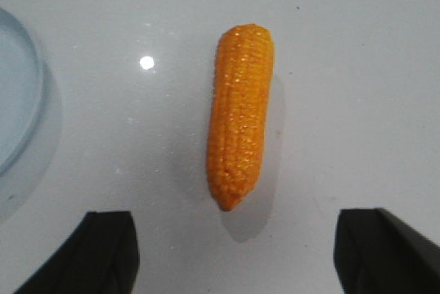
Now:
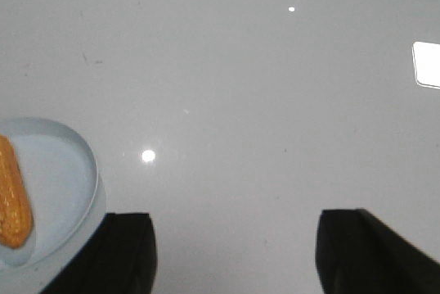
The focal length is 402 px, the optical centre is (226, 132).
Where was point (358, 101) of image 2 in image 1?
out of view
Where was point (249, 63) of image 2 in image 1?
out of view
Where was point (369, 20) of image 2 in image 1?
out of view
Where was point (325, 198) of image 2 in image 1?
[353, 66]
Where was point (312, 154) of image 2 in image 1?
[331, 9]
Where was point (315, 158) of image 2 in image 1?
[336, 14]
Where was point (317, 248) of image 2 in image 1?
on the gripper
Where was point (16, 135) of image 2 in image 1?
out of view
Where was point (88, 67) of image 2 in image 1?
out of view
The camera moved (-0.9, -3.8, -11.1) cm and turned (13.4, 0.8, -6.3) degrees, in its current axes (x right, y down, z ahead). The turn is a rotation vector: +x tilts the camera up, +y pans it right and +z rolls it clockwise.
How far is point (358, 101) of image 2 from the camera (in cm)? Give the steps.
Same point in image 1: out of view, so can't triangulate
Estimated depth ~ 52.7 cm
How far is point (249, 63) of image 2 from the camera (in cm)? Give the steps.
Same point in image 1: out of view, so can't triangulate
Estimated depth ~ 55.8 cm
